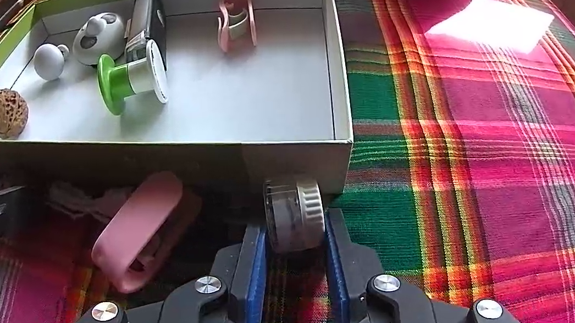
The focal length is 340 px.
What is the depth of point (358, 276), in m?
0.082
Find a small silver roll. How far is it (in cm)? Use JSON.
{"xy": [294, 215], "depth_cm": 10.7}
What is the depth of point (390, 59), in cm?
19.3
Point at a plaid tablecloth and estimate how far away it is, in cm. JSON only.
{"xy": [487, 123], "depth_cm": 16.0}
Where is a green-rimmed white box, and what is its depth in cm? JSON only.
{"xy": [341, 74], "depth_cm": 13.6}
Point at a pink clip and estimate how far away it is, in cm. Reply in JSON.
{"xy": [235, 23], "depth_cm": 19.8}
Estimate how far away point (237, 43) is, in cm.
20.1
